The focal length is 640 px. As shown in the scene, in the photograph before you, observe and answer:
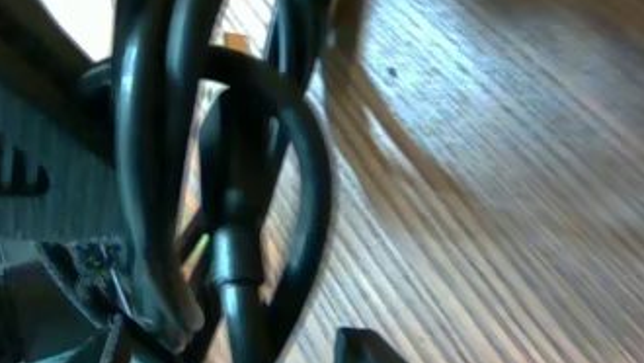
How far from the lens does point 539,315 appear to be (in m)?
0.15

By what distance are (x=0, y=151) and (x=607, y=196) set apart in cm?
11.5

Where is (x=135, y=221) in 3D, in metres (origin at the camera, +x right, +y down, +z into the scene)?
(-0.029, 0.006, 0.098)

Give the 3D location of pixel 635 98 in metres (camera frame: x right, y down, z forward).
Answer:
(0.057, -0.016, 0.123)

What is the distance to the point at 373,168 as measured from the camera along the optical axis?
191 mm

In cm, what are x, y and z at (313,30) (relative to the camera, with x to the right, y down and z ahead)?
(-0.3, -4.3, 17.6)

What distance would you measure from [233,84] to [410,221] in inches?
3.68

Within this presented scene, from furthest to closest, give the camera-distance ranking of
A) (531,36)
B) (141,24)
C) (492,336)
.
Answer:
1. (492,336)
2. (531,36)
3. (141,24)

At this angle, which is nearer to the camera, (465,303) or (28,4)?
(28,4)

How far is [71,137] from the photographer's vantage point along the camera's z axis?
0.10 metres

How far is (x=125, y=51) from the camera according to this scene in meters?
0.09

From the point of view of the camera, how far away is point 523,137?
145 millimetres

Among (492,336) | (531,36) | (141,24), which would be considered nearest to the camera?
(141,24)

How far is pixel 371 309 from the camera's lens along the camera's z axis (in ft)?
0.69

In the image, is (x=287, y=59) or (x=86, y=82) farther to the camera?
(x=287, y=59)

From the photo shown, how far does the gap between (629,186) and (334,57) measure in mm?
94

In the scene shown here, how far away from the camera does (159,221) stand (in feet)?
0.32

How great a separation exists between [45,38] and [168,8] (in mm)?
27

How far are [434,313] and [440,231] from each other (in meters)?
0.03

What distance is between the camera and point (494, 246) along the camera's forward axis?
0.16m

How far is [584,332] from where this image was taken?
0.479 ft

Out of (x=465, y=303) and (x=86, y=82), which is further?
(x=465, y=303)
